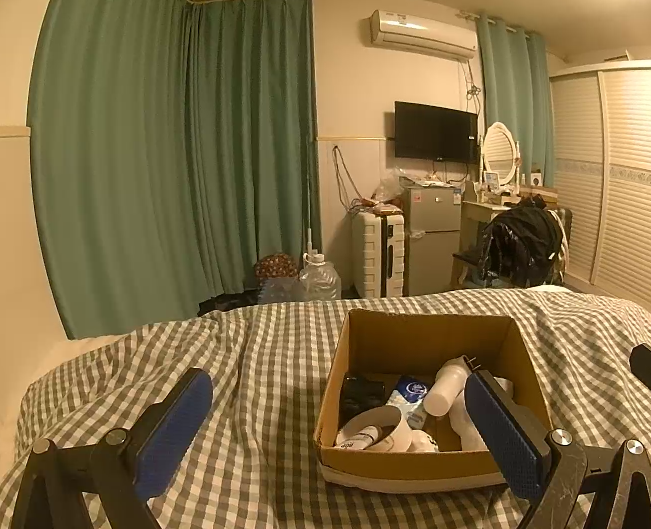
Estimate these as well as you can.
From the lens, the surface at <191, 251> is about 200 cm away.
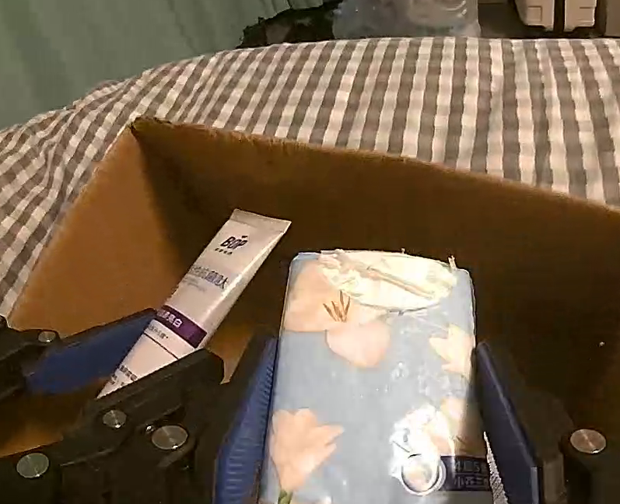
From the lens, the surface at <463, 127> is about 28 cm away.
